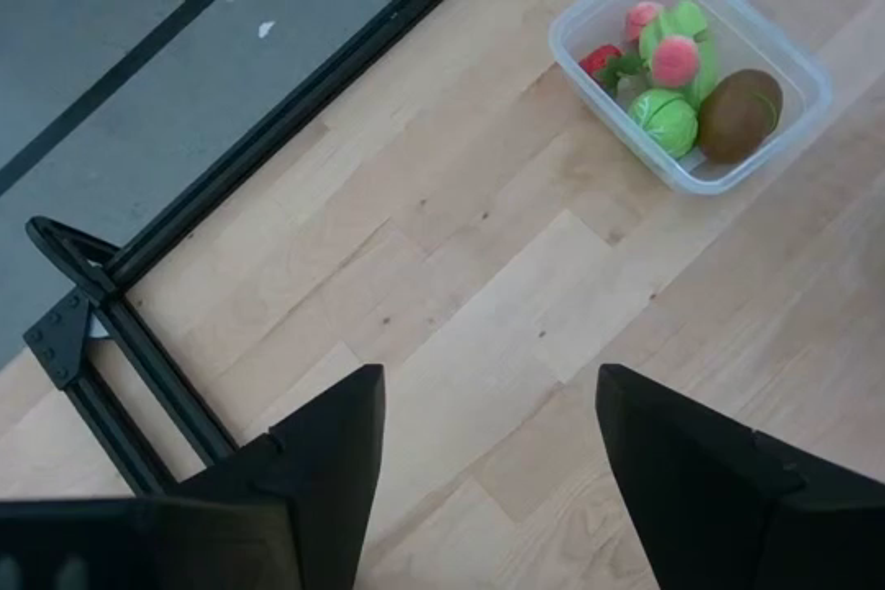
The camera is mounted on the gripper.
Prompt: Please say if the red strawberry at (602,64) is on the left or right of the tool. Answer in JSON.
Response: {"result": "right"}

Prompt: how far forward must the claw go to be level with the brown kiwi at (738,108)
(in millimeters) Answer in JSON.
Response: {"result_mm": 279}

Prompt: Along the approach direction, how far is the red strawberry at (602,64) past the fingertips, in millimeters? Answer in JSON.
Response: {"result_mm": 336}

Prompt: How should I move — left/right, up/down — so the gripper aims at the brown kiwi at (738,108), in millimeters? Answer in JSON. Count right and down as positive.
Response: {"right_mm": 184, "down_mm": -56}

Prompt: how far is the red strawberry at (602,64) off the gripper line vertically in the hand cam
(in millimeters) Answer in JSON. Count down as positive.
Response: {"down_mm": -86}

